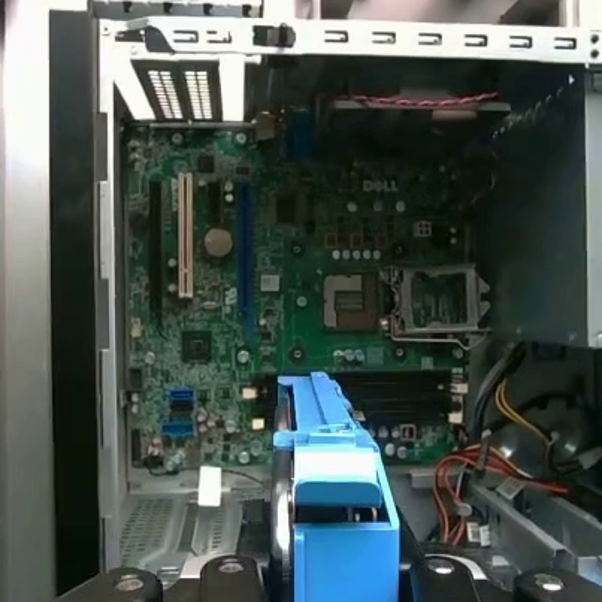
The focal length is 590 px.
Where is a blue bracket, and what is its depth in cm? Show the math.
Location: (345, 556)
Edges: (295, 520), (397, 511)
Apparent span = sqrt((397 - 295)^2 + (520 - 511)^2) = 102 px
Physical span ≈ 2.0 cm
Depth = focal length * physical span / apparent span = 590 * 2.0 / 102 = 11.6 cm
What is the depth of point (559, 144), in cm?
32.0
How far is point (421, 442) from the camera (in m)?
0.435
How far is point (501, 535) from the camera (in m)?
0.381
